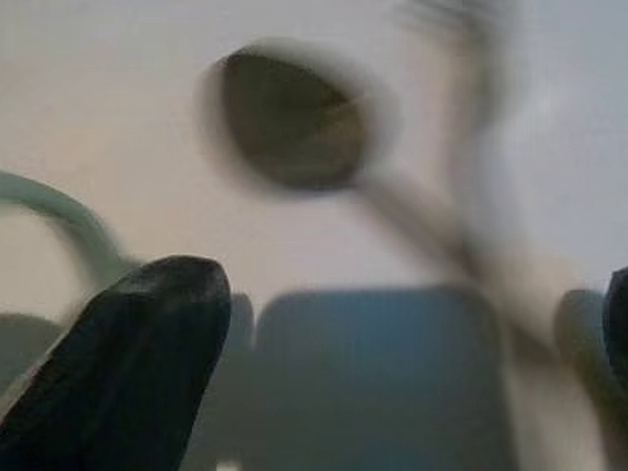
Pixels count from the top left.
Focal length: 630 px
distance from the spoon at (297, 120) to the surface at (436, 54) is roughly 4.8 cm
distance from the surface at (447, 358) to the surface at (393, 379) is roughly 1.2 cm
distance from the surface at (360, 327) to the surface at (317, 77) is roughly 9.0 cm
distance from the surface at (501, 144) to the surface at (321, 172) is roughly 4.9 cm
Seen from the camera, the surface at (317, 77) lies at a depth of 19.6 cm.
